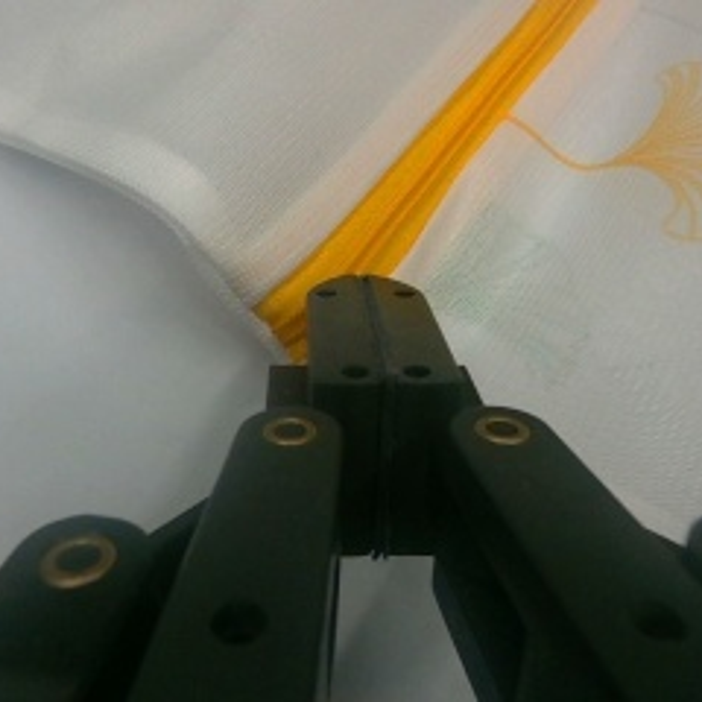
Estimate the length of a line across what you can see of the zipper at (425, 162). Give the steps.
Actual size ≈ 1.3 cm
Edge pixels: (407, 145), (452, 187)
Apparent size = √((452 − 407)² + (187 − 145)²) = 62 px
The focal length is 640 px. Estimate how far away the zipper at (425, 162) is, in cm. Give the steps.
Depth = focal length × actual size ÷ apparent size = 640 × 1.3 ÷ 62 = 13.4 cm
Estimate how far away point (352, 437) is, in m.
0.07
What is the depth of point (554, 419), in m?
0.11
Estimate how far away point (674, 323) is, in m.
0.12
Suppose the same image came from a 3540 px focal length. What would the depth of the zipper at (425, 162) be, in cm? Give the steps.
Depth = focal length × actual size ÷ apparent size = 3540 × 1.3 ÷ 62 = 74.2 cm
